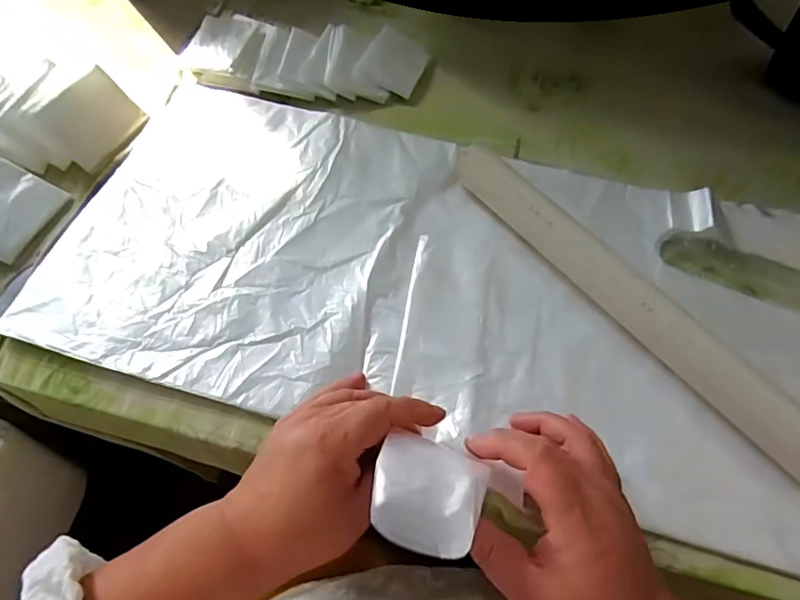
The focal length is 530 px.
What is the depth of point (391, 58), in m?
0.574
